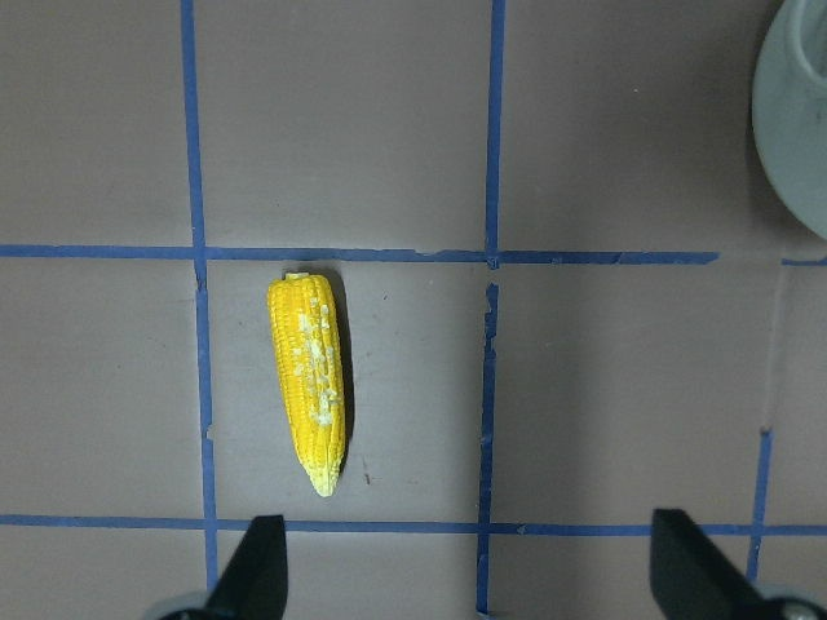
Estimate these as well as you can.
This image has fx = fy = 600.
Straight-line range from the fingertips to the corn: 32.8 centimeters.
